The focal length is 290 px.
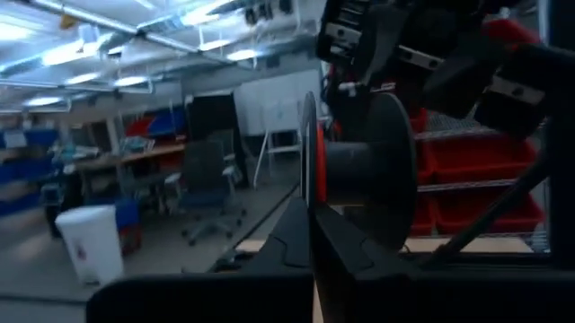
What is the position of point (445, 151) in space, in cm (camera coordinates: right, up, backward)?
(105.2, 8.7, -195.3)

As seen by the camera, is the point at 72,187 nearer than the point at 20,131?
Yes

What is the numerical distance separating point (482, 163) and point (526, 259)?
146.1 centimetres

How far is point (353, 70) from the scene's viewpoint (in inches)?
9.80

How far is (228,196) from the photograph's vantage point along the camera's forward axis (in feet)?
10.274

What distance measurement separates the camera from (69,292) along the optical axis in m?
2.287

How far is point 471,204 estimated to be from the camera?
1.834m

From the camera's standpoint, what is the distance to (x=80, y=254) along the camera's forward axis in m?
2.360

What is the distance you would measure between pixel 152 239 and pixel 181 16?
2.932 metres

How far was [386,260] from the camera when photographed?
2.51 inches

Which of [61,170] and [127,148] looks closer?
[61,170]

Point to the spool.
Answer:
(365, 170)

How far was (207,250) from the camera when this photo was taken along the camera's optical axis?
2.767m

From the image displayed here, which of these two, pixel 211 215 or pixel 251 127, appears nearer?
pixel 211 215

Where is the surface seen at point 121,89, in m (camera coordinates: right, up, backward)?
(-2.933, 1.311, -5.053)

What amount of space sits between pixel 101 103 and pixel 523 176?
5.787 meters

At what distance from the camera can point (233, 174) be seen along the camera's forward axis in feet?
10.729

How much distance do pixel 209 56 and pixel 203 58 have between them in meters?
0.163
